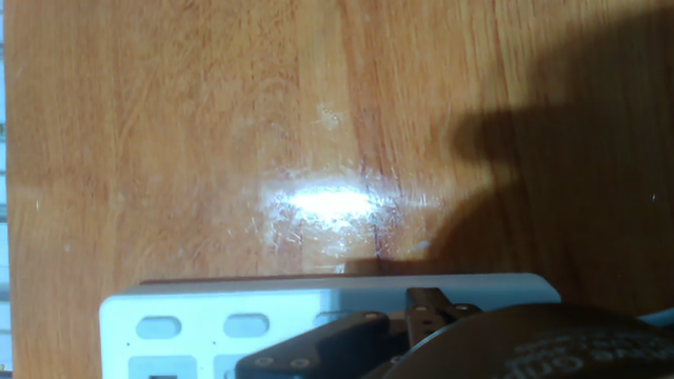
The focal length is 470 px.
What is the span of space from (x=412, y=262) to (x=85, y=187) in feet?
0.595

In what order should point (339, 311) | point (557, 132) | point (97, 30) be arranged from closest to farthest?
point (339, 311), point (557, 132), point (97, 30)

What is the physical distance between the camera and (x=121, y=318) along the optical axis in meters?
0.225

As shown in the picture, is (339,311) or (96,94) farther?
(96,94)

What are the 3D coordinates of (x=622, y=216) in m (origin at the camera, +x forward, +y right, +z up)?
(0.235, 0.137, -0.012)

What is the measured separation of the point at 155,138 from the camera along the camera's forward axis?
0.257 metres

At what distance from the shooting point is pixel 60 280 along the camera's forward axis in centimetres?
26.4

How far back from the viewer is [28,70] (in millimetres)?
264

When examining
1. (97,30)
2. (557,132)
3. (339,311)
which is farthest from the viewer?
(97,30)

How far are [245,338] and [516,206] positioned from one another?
14.6 centimetres

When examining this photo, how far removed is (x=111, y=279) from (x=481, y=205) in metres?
0.202

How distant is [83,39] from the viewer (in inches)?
10.24

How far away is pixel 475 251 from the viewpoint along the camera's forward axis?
242 mm

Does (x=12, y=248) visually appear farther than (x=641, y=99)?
Yes

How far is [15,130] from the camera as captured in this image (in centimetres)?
26.5

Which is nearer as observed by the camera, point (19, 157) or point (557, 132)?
point (557, 132)

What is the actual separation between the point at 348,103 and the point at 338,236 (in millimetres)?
69

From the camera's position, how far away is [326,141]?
0.815 feet

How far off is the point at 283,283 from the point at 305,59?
0.379ft

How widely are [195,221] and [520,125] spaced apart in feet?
0.578

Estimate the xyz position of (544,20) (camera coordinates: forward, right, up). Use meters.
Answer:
(0.237, 0.100, 0.085)

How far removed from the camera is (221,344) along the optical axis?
8.71 inches

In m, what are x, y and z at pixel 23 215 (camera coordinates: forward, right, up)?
(0.265, -0.178, -0.013)
